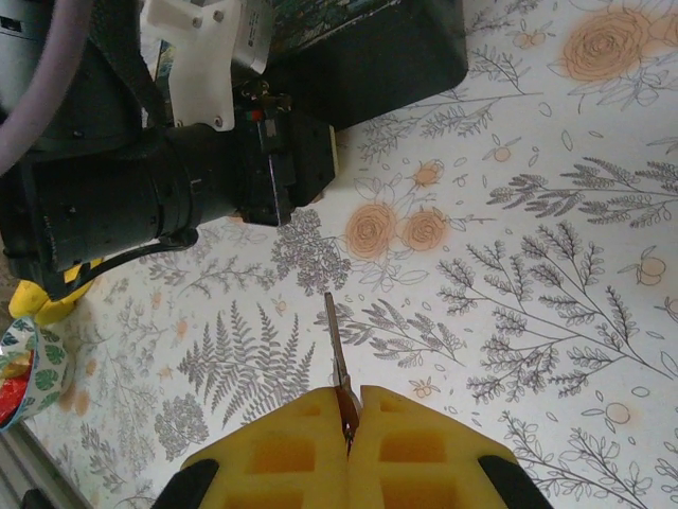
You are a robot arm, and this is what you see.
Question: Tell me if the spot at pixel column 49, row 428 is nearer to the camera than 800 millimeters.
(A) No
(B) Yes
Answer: B

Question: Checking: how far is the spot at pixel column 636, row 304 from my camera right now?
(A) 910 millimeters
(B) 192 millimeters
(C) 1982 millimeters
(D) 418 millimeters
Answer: B

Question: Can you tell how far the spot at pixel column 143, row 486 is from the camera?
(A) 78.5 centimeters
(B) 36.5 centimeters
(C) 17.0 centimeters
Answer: B

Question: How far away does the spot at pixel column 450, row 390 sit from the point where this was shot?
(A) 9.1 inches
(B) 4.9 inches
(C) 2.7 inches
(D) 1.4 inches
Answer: A

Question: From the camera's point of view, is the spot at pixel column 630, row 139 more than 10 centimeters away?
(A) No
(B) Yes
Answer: B

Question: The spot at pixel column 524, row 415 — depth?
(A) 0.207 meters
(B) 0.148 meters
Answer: A

